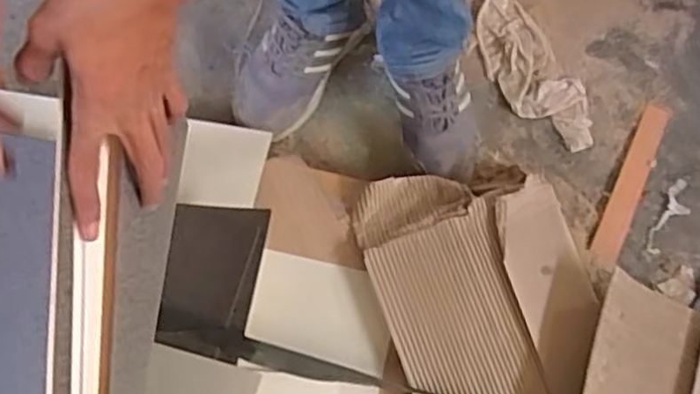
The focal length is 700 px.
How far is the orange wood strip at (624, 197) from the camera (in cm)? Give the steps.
Edges: (661, 106), (598, 265)
Actual size ≈ 23.2 cm
Size in the image = √((661 − 598)² + (265 − 106)²) = 171 px
Distance = focal length × actual size / size in the image = 700 × 23.2 / 171 = 95.0 cm
